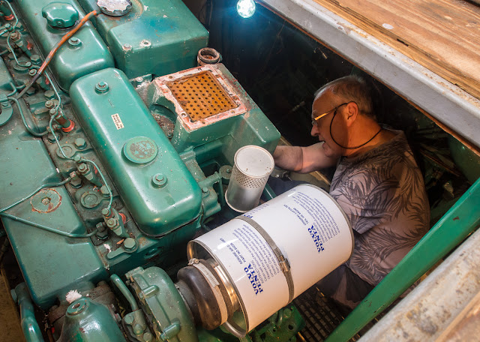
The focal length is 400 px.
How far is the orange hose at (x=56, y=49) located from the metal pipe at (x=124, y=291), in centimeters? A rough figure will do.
Estimated: 71 centimeters.

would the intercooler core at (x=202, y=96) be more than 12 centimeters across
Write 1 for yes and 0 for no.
1

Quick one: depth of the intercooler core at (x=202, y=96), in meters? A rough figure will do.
1.15 meters.

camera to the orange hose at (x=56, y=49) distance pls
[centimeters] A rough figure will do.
Approximately 112 centimeters.

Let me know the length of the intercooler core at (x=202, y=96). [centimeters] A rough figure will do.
I'd say 28 centimeters.

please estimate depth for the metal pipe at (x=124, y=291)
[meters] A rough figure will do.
Its depth is about 0.87 meters.

